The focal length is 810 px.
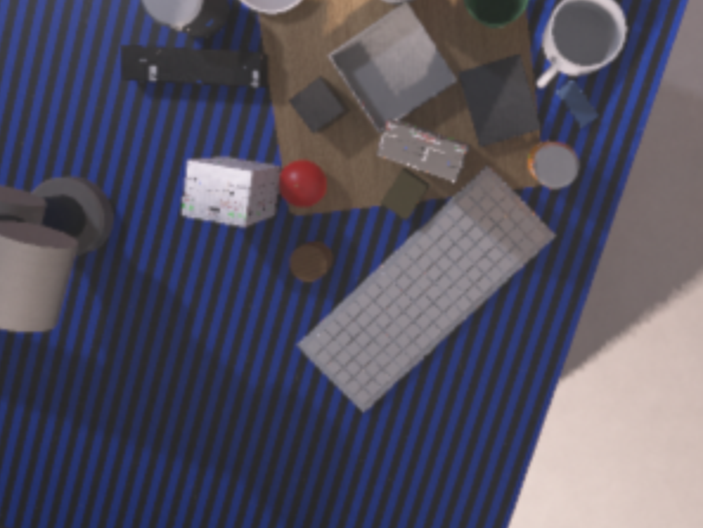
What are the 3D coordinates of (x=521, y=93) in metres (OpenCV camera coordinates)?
(0.221, -0.220, 1.016)

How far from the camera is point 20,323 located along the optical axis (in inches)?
32.95

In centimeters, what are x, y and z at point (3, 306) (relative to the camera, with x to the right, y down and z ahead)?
(-32.6, 3.9, 82.9)

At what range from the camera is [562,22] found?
1011 mm

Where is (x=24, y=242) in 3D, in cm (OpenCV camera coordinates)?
(-30.4, -2.2, 82.0)

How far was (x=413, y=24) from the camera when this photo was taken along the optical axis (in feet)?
3.426

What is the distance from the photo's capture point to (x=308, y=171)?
1.049 metres

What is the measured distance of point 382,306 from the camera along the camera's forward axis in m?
1.096

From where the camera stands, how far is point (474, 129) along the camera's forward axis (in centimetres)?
103.4

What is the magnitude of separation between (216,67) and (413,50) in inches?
9.88

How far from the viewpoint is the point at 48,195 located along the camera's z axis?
1.127 m

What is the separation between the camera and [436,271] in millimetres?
1076

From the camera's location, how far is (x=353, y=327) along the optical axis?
1107 mm
